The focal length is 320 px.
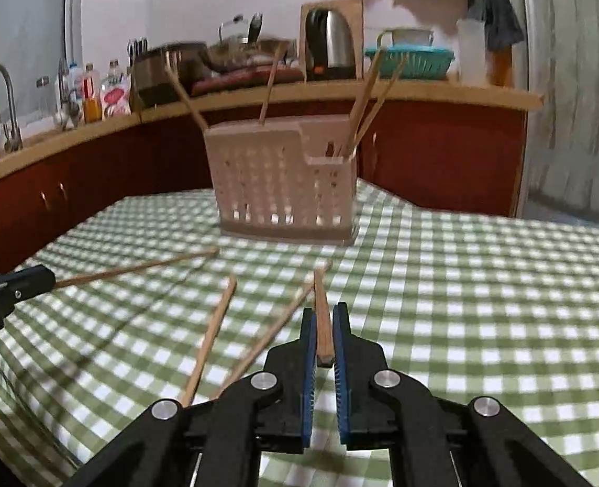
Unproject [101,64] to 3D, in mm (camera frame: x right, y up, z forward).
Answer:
(-897, 781, 1058)

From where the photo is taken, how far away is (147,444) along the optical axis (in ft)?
0.18

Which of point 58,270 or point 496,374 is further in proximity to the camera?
point 58,270

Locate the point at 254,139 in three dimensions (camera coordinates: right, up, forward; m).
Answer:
(-0.052, 0.117, 0.348)

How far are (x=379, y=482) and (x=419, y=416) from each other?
0.407ft

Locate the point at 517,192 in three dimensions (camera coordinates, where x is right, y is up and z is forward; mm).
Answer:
(497, 116, 609)

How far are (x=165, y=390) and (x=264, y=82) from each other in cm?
88.4

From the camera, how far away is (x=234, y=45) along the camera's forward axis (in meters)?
0.86

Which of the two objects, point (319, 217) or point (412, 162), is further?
point (412, 162)

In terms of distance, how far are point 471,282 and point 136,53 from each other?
143.4 centimetres

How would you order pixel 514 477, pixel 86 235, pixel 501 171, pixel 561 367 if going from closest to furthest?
pixel 514 477 → pixel 561 367 → pixel 86 235 → pixel 501 171

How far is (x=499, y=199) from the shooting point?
0.63 m

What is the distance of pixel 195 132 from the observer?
867 millimetres

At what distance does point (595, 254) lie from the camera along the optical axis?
292 millimetres

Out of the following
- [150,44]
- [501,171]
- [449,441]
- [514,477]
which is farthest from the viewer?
[150,44]

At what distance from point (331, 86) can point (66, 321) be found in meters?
0.66

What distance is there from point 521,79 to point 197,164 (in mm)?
1249

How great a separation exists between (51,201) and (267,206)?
70.8cm

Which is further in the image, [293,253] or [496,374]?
[293,253]

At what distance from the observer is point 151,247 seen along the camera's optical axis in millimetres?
431

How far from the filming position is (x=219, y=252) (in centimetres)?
40.0

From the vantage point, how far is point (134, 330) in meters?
0.28

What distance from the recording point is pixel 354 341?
0.327ft
